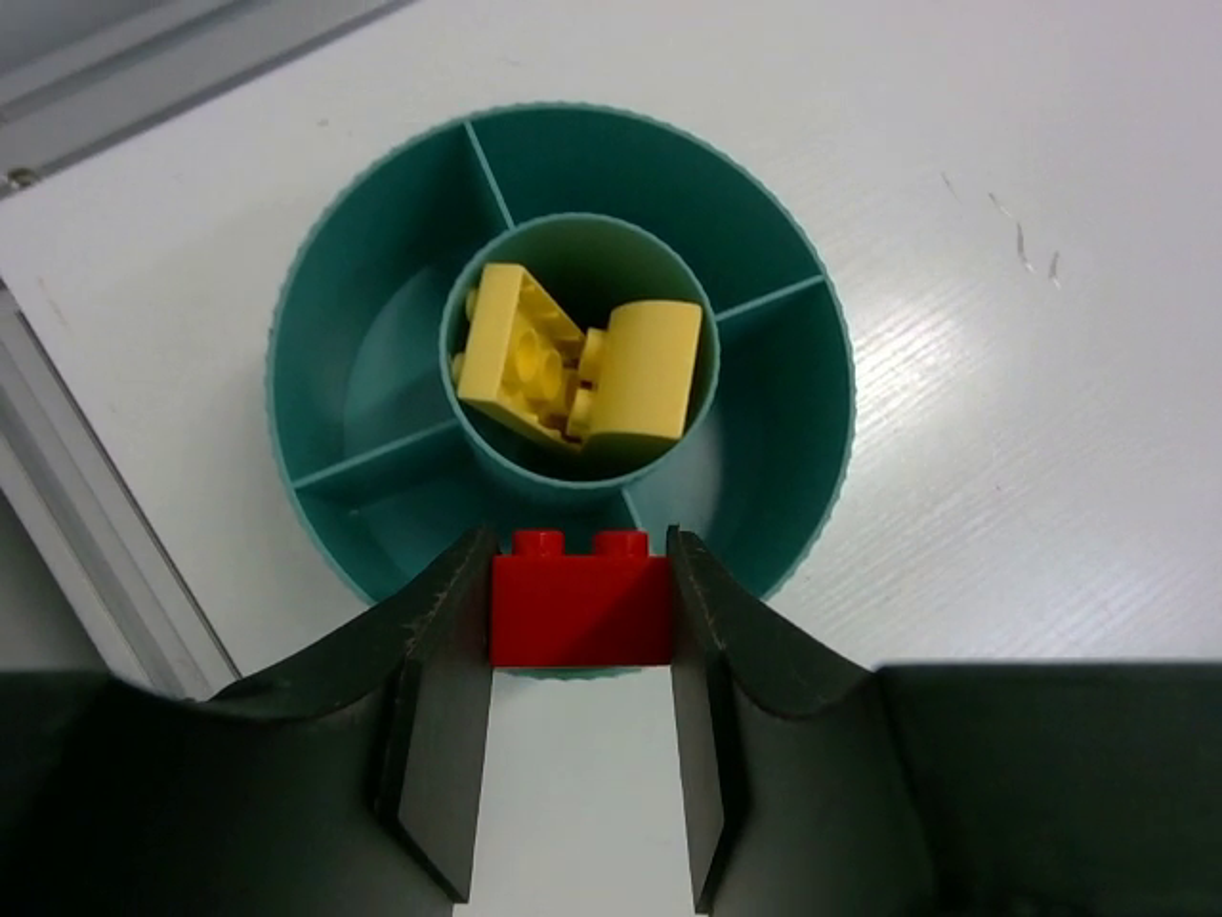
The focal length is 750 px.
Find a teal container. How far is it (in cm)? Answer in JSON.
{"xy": [413, 230], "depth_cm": 22.5}
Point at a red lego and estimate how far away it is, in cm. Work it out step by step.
Pixel: (583, 610)
Endpoints: (581, 556), (581, 667)
Size in the image = 667 - 556 = 111 px
True size: about 1.9 cm
Distance from the camera = focal length * true size / size in the image = 750 * 1.9 / 111 = 12.8 cm
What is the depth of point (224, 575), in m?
0.25
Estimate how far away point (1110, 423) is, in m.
0.31
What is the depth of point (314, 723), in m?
0.06
